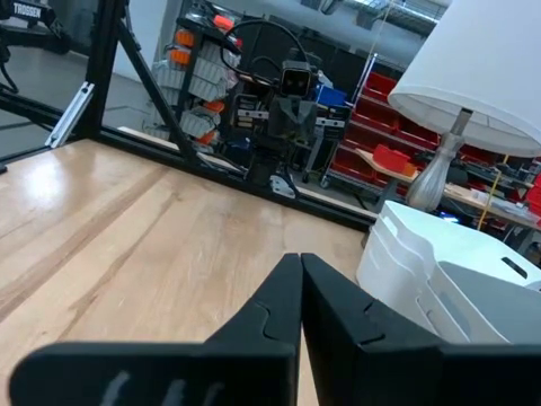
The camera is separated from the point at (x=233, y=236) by 545 millimeters.
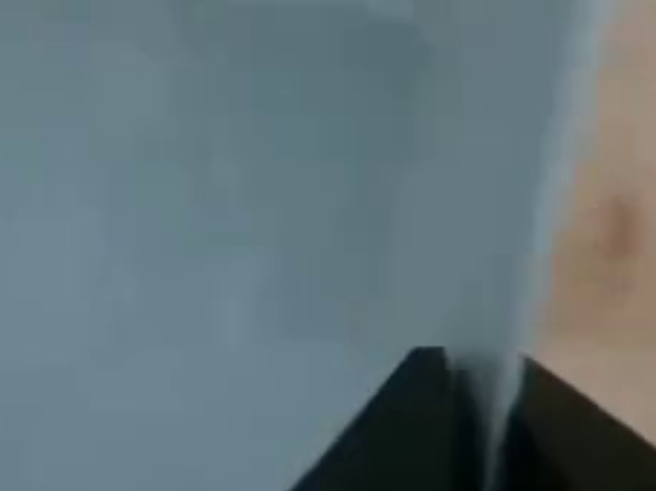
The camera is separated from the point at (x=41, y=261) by 167 millimeters.
